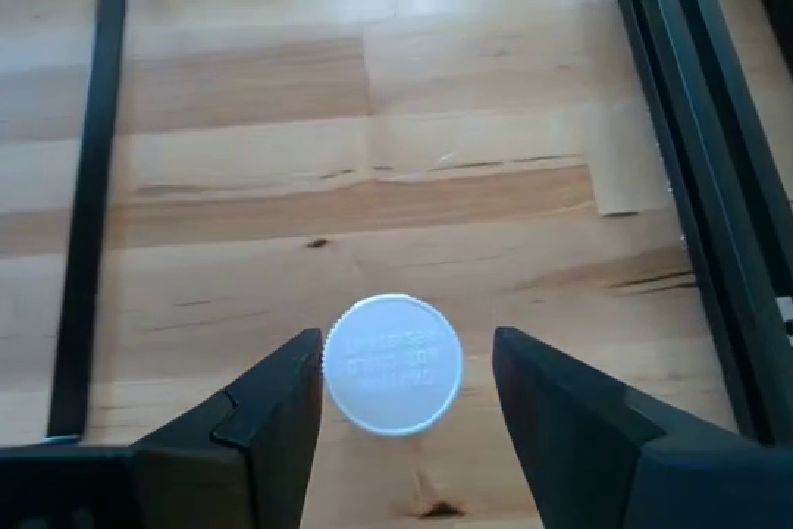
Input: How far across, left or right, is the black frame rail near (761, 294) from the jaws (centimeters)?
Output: right 10.4 centimeters
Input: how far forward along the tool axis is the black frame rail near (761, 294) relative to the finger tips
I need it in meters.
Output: 0.031 meters
